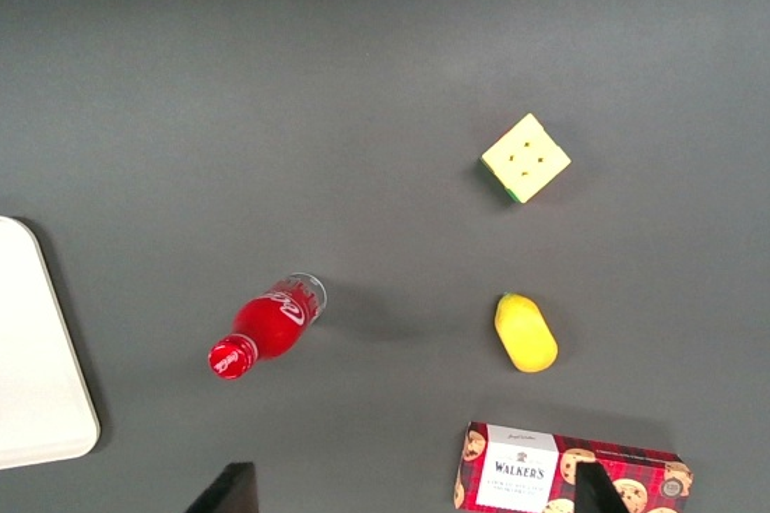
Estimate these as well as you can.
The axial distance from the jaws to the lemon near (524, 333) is 36cm.
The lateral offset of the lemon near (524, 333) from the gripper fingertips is 8cm right.
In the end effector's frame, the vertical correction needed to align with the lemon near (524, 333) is 4cm down.
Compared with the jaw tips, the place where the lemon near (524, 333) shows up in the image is higher.
